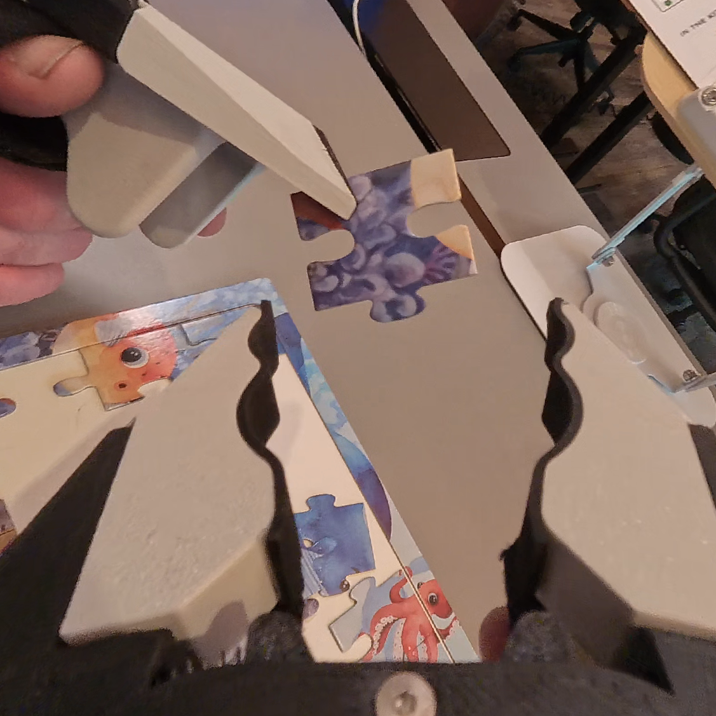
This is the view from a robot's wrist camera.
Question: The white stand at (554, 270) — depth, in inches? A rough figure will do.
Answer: 17in.

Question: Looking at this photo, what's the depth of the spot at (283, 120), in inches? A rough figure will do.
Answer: 5in.

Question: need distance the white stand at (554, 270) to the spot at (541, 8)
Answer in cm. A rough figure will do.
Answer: 311cm.

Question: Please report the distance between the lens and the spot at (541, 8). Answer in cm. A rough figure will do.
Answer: 275cm.

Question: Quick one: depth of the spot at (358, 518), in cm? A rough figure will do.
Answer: 28cm.

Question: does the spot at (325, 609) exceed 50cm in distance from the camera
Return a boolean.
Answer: False

